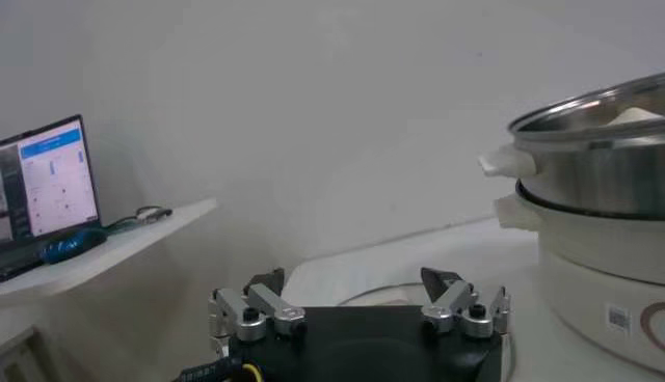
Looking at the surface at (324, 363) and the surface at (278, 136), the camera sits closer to the surface at (324, 363).
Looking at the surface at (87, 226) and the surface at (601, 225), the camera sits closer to the surface at (601, 225).
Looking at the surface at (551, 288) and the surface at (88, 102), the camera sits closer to the surface at (551, 288).
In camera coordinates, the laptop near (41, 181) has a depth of 0.750 m.
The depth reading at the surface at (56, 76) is 0.812 m.
